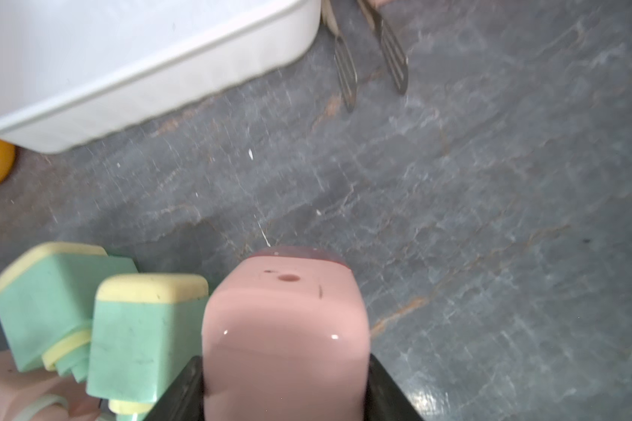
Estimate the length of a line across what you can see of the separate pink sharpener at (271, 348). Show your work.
Real size ≈ 5.1 cm
Edges: (203, 348), (369, 348)
Size in the image = 369 - 203 = 166 px
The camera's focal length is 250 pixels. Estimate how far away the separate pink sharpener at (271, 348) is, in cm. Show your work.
Depth = focal length · real size / size in the image = 250 · 5.1 / 166 = 7.7 cm
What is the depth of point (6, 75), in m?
0.271
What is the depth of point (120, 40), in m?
0.288
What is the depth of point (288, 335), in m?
0.071
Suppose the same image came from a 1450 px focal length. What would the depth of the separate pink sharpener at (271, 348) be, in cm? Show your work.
Depth = focal length · real size / size in the image = 1450 · 5.1 / 166 = 44.5 cm
